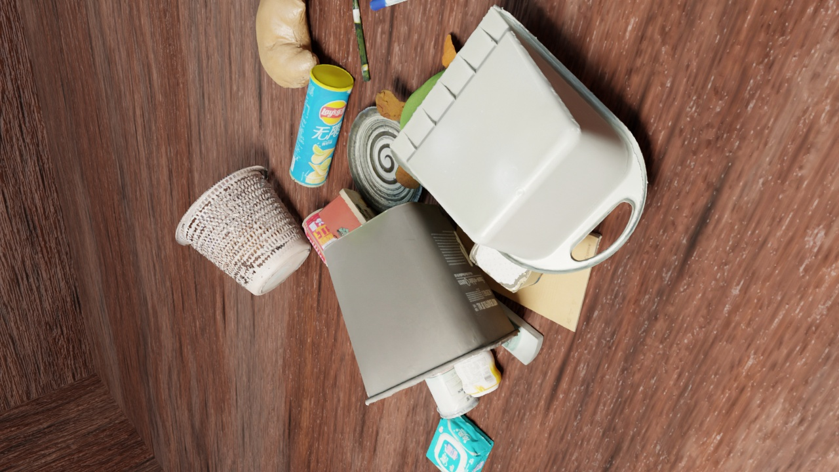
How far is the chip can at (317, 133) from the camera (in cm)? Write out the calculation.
Edge pixels: (335, 65), (304, 186)
Actual size parallel to the image plane ≈ 21.4 cm
Apparent size = sqrt((335 - 304)^2 + (186 - 65)^2) = 125 px
Focal length ≈ 600 px
Distance from the camera = focal length * actual size / apparent size = 600 * 21.4 / 125 = 102.7 cm
